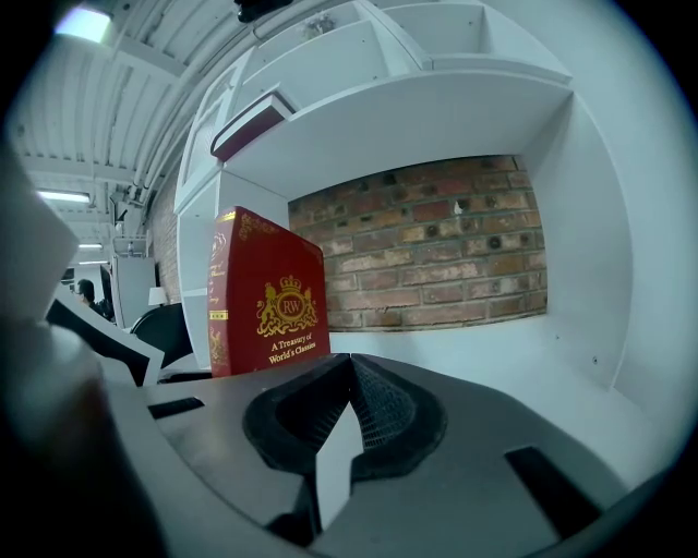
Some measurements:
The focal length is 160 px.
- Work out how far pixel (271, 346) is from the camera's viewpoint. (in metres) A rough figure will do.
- It's roughly 0.16 m from the lens.
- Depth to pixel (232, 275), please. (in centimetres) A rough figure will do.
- Somewhere near 13 cm.
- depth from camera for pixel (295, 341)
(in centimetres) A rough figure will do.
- Roughly 19 cm.
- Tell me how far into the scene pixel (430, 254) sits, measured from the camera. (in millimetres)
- Its depth is about 429 mm.
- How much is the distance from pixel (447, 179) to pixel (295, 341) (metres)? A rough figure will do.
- Roughly 0.54 m.
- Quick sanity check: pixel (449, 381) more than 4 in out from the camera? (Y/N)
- N
